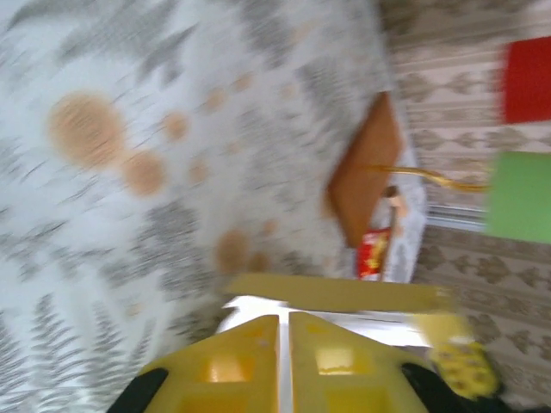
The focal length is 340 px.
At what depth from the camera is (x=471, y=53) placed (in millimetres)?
481

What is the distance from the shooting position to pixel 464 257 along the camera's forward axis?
0.82 metres

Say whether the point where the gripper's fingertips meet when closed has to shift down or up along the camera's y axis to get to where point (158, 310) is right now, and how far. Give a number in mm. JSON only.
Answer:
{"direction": "down", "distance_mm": 39}

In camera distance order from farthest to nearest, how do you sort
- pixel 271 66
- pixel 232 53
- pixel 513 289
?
pixel 513 289, pixel 271 66, pixel 232 53

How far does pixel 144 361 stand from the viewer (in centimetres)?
23.4

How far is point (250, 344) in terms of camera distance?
0.240 ft

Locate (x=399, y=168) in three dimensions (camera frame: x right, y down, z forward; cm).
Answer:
(16.8, -5.4, 46.3)

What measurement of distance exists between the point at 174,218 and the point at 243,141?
0.09 metres

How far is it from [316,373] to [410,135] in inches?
26.70

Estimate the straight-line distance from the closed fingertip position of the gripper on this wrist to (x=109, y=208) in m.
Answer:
0.15

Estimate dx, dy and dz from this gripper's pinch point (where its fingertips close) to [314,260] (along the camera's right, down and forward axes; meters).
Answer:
(0.042, 0.031, 0.317)

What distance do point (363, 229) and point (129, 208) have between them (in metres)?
0.34

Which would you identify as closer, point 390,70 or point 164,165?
point 164,165

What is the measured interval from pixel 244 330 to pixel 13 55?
17.2cm

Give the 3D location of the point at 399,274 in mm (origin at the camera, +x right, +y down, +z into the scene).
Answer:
(262, 146, 722)

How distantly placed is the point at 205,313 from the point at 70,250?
4.86 inches

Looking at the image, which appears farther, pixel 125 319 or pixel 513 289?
pixel 513 289

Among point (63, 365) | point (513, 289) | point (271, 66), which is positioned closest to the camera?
point (63, 365)

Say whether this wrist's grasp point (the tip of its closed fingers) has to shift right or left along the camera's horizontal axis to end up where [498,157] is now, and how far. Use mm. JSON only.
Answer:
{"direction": "right", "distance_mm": 192}

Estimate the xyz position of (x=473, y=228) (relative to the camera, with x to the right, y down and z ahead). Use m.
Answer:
(0.488, 0.053, 0.831)

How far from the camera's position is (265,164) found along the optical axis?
1.032ft

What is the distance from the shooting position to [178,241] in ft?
0.81

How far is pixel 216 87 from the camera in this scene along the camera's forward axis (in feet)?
0.84

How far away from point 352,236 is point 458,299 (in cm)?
48.4

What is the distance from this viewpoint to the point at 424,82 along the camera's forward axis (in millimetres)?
554

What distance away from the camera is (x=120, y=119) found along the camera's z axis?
0.20 m

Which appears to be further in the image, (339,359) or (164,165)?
(164,165)
